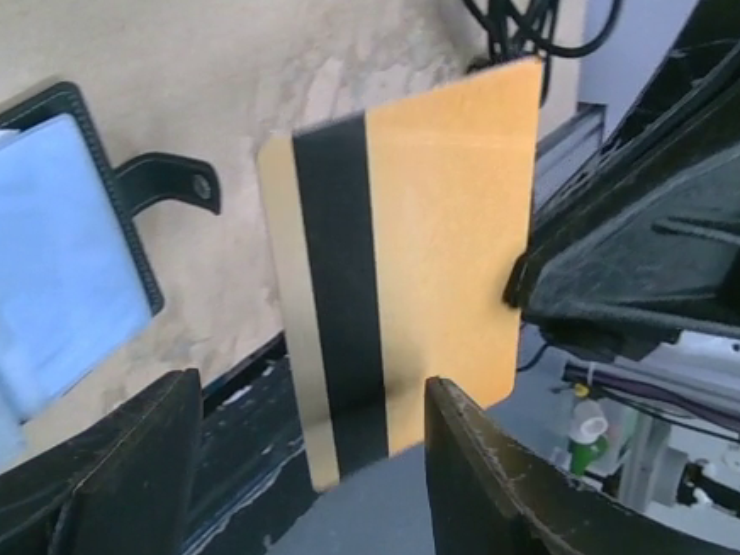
<question>how far away is the spot at x=119, y=238 from the camera in this shot
(Unit: inches) Digits only.</question>
<answer>10.7</answer>
<question>Tell which is farther away: the spot at x=330, y=177 or the spot at x=683, y=406.</question>
<answer>spot at x=683, y=406</answer>
<question>What's the range from the camera to the spot at x=476, y=398, in inches? Digits only.</question>
<answer>6.5</answer>
<question>How long would a straight line from the spot at x=598, y=387 to the spot at x=683, y=406 be, in inches? Digits only.</question>
<answer>4.1</answer>
